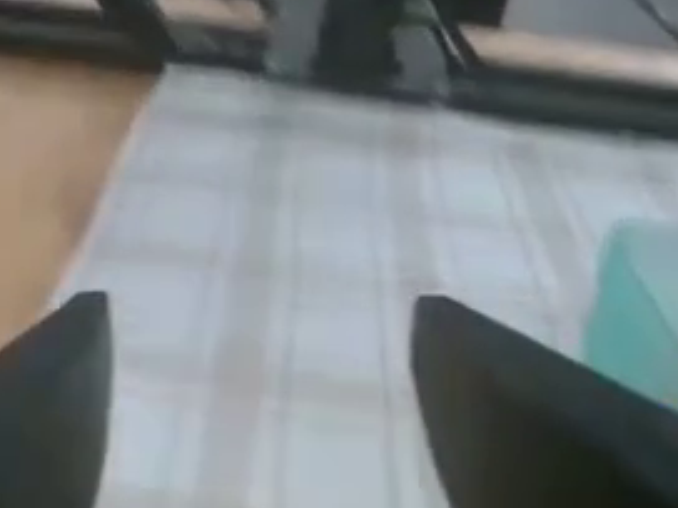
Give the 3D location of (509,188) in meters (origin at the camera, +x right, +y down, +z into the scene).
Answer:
(0.096, -0.039, 0.500)

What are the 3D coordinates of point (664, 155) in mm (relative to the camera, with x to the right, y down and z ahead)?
(205, -65, 569)

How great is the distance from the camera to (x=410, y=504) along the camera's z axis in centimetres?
29.6

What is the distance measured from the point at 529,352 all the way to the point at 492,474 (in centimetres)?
1.3

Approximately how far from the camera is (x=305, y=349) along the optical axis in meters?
0.35

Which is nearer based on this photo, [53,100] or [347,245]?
[347,245]

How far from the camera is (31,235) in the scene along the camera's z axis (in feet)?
1.25

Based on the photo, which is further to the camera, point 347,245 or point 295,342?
point 347,245

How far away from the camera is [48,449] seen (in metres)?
0.07

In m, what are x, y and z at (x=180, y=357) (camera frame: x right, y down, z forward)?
(-0.066, 0.043, 0.331)

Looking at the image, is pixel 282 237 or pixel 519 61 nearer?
pixel 282 237

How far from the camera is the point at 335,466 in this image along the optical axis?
302 millimetres

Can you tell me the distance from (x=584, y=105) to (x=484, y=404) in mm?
535

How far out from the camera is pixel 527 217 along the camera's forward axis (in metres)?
0.47

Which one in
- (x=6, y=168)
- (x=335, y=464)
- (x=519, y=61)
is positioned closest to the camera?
(x=335, y=464)

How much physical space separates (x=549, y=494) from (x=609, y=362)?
0.27 m

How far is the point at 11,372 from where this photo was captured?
3.02 inches

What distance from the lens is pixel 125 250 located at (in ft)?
1.25

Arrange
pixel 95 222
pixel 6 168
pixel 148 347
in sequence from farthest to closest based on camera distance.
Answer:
pixel 6 168, pixel 95 222, pixel 148 347

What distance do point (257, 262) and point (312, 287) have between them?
0.097ft

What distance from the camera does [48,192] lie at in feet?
1.36

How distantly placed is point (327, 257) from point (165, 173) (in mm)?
109
